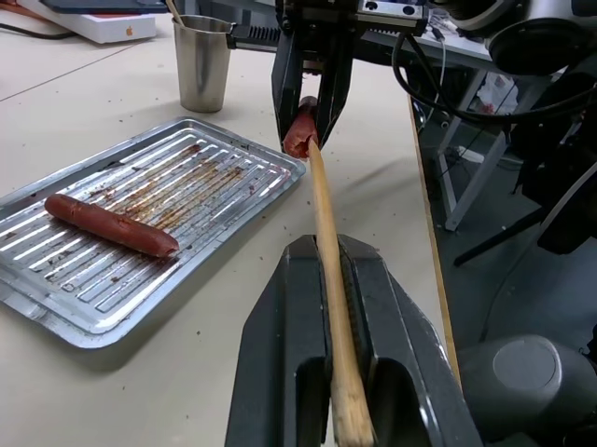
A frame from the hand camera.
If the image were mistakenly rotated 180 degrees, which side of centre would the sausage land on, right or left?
right
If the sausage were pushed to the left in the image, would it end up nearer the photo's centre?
no
